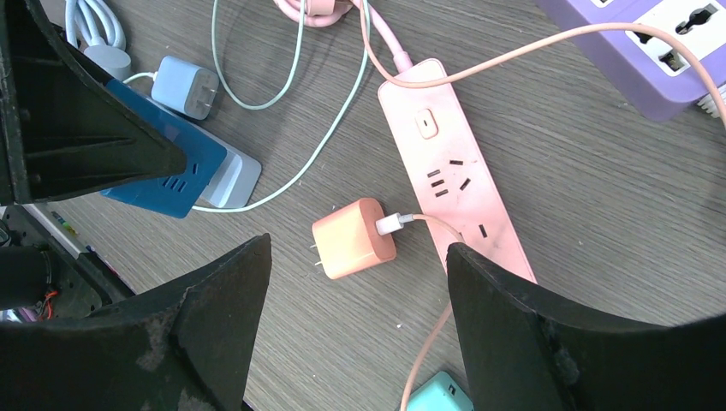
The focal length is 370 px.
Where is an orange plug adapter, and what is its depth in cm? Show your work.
Pixel: (354, 248)
Opposite edges: (342, 208), (363, 269)
Span in the image = sqrt((363 - 342)^2 + (269 - 208)^2) = 65 px
Actual span ≈ 4.0 cm
Depth = focal length * actual span / span in the image = 370 * 4.0 / 65 = 22.8 cm
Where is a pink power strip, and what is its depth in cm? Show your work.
Pixel: (457, 194)
Opposite edges: (419, 200), (488, 170)
Span in the image = sqrt((488 - 419)^2 + (200 - 170)^2) = 75 px
Actual span ≈ 4.3 cm
Depth = focal length * actual span / span in the image = 370 * 4.3 / 75 = 21.2 cm
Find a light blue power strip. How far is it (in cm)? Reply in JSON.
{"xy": [439, 396], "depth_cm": 21.3}
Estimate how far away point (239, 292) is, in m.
0.115
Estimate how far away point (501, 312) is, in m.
0.091
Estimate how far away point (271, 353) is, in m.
0.287
